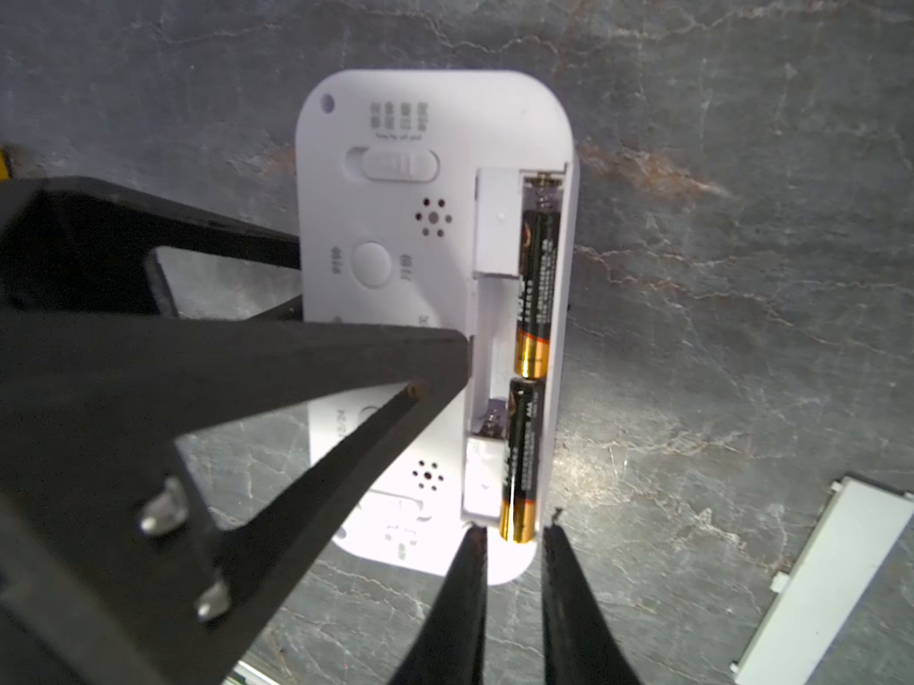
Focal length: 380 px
### Side of the thin white cover strip with respect to the end effector: left or right?
Right.

### How far ahead of your fingertips is the thin white cover strip, counting only the way the gripper faces?
3.0cm.

